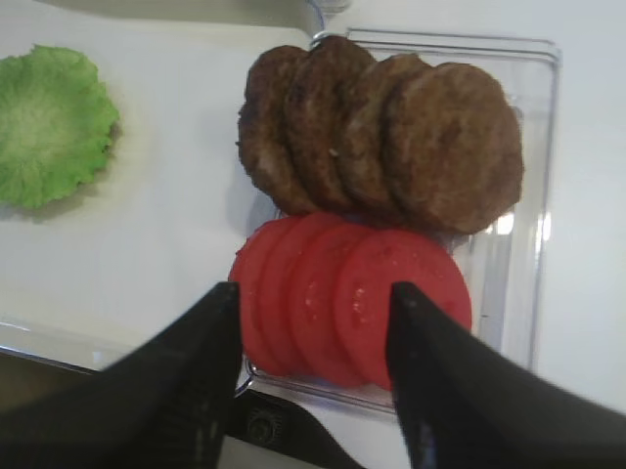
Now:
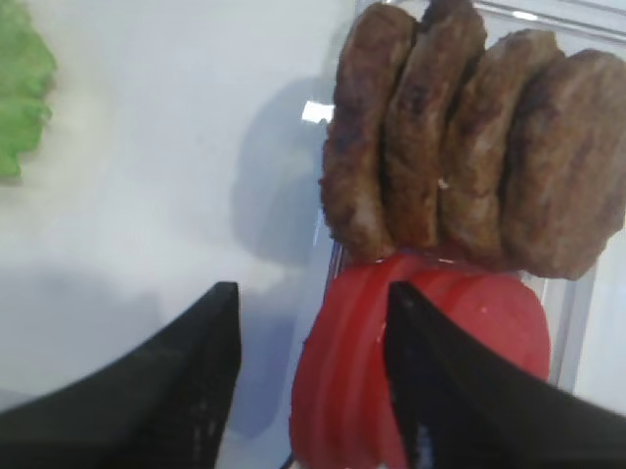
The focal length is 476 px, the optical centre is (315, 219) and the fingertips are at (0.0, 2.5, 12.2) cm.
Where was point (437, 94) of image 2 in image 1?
[312, 90]
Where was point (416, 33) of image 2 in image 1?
[303, 58]
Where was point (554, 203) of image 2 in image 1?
[418, 164]
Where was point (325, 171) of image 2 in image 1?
[239, 137]
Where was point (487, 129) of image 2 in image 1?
[359, 114]
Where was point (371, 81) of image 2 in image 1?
[264, 83]
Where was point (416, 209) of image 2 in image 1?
[310, 166]
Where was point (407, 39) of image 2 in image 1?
[296, 62]
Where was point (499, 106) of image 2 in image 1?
[365, 98]
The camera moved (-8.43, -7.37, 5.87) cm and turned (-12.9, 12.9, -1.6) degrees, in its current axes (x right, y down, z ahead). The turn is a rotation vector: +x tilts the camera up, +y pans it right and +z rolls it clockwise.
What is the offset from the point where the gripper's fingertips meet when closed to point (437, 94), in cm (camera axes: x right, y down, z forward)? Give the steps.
In image 1: (312, 90)
Lens distortion: small
Corrected for the turn = (312, 90) rotated by (12.9, -12.9, 1.6) degrees = (203, -43)
Shift in x = 203 - 437 = -234 px
Pixels from centre = 203 - 315 = -112 px
Depth = (focal length * move right - pixels from centre * move ahead) / shift = (476 * (-8.43) - (-112) * 5.87) / (-234) = (-4012.68 - (-657.44)) / (-234) = -3355.24 / (-234) = 14.3 cm
Right of the camera = (x - centre x) * depth / focal length = (437 - 315) * 14.3 / 476 = 3.7 cm
Down from the camera = (y - centre y) * depth / focal length = (94 - 219) * 14.3 / 476 = -3.8 cm
From the fingertips = (right, down, depth) - fingertips = (3.7, -3.8, 14.3) - (0.0, 2.5, 12.2) = (3.7, -6.3, 2.1) cm
Between the fingers? no
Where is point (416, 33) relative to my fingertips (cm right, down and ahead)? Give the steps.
In image 1: (303, 58)
Lens distortion: small
Corrected for the turn = (303, 58) rotated by (12.9, -12.9, 1.6) degrees = (192, -84)
Shift in x = 192 - 416 = -224 px
Pixels from centre = 192 - 315 = -123 px
Depth = (focal length * move right - pixels from centre * move ahead) / shift = (476 * (-8.43) - (-123) * 5.87) / (-224) = (-4012.68 - (-722.01)) / (-224) = -3290.67 / (-224) = 14.7 cm
Right of the camera = (x - centre x) * depth / focal length = (416 - 315) * 14.7 / 476 = 3.1 cm
Down from the camera = (y - centre y) * depth / focal length = (33 - 219) * 14.7 / 476 = -5.7 cm
From the fingertips = (right, down, depth) - fingertips = (3.1, -5.7, 14.7) - (0.0, 2.5, 12.2) = (3.1, -8.2, 2.5) cm
Between the fingers? no
